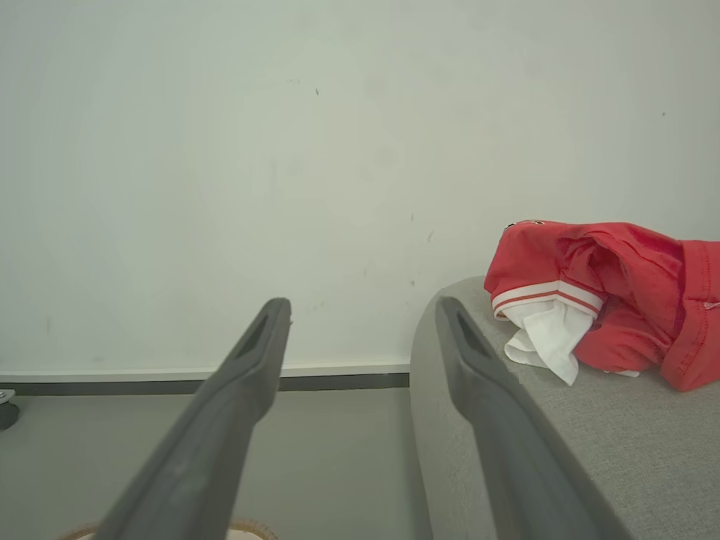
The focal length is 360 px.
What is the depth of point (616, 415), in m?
0.279
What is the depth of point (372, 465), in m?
0.637
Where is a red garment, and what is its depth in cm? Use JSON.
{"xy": [653, 282], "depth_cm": 27.3}
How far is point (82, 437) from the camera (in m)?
0.698
